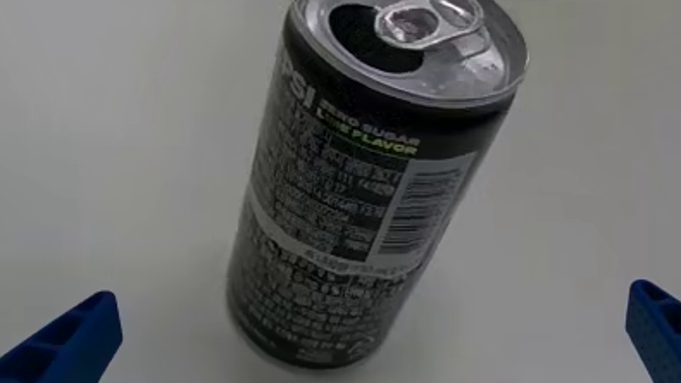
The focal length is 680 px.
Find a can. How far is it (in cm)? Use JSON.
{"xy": [378, 102], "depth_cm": 13.1}
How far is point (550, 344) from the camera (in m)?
0.227
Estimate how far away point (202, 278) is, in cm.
20.9
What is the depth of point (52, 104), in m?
0.244
